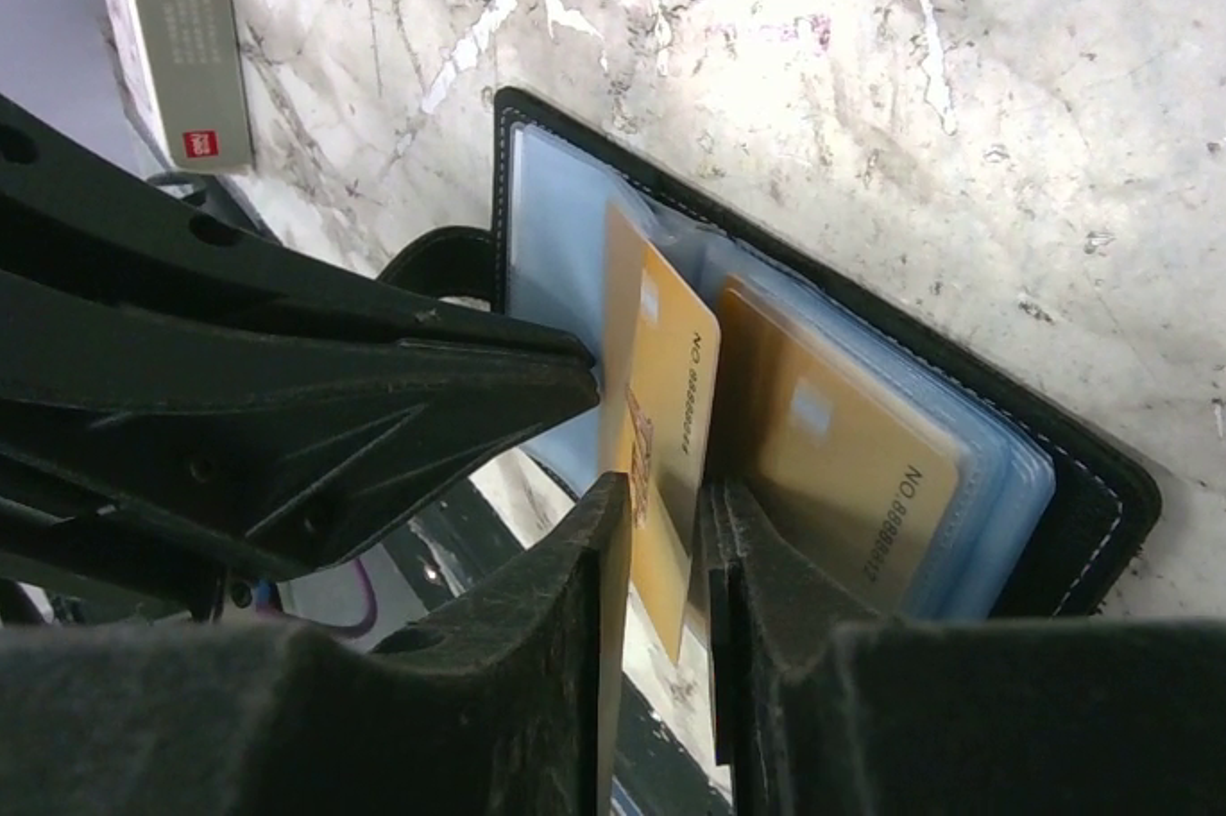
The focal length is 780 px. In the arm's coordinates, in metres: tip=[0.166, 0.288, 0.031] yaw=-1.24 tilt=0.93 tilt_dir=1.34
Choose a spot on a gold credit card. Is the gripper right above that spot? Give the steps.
Gold credit card: at (657, 319)
Going straight down, the gripper lands at: (676, 483)
Offset right in the picture ≈ -0.007 m
Offset up in the picture ≈ 0.031 m
Picture right, in the arm's axes = (cos(yaw), sin(yaw)) = (cos(-1.24), sin(-1.24)) = (0.325, -0.946)
Picture up, in the arm's axes = (-sin(yaw), cos(yaw)) = (0.946, 0.325)
Move = offset right × picture right + offset up × picture up = -0.007 × (0.325, -0.946) + 0.031 × (0.946, 0.325) = (0.027, 0.017) m
New position = tip + move = (0.166, 0.288) + (0.027, 0.017) = (0.193, 0.305) m
Distance to move = √(0.027² + 0.017²) = 0.032 m
Lined up (within 0.02 m)? 0.032 ≥ 0.02, so no
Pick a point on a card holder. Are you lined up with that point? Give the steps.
Card holder: at (1101, 512)
Going straight down, the gripper lands at: (676, 483)
Offset right in the picture ≈ 0.071 m
Offset up in the picture ≈ 0.023 m, after correcting for the viewing angle (in raw pixels, the point is below the landing spot)
Picture right, in the arm's axes = (cos(yaw), sin(yaw)) = (cos(-1.24), sin(-1.24)) = (0.325, -0.946)
Picture up, in the arm's axes = (-sin(yaw), cos(yaw)) = (0.946, 0.325)
Move = offset right × picture right + offset up × picture up = 0.071 × (0.325, -0.946) + 0.023 × (0.946, 0.325) = (0.045, -0.060) m
New position = tip + move = (0.166, 0.288) + (0.045, -0.060) = (0.211, 0.228) m
Distance to move = √(0.045² + (-0.060)²) = 0.075 m
Lined up (within 0.02 m)? 0.075 ≥ 0.02, so no
